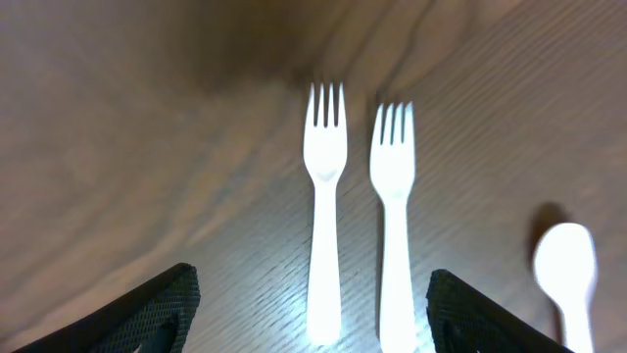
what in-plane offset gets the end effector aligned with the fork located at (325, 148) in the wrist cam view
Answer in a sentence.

Shift 0.008 metres to the right and 0.007 metres up.

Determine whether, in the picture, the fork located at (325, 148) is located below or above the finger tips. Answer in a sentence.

The fork located at (325, 148) appears above the finger tips in the picture.

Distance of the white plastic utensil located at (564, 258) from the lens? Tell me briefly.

Approximately 0.192 metres.

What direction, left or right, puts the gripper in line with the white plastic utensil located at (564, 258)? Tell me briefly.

The white plastic utensil located at (564, 258)? right.

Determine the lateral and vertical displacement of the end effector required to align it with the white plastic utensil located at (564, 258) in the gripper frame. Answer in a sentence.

To center the white plastic utensil located at (564, 258) on the tool axis, the gripper moves 0.154 metres to the right and 0.055 metres down.

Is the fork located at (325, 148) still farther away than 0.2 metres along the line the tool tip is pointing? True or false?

False

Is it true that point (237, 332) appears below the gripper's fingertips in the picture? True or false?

True.

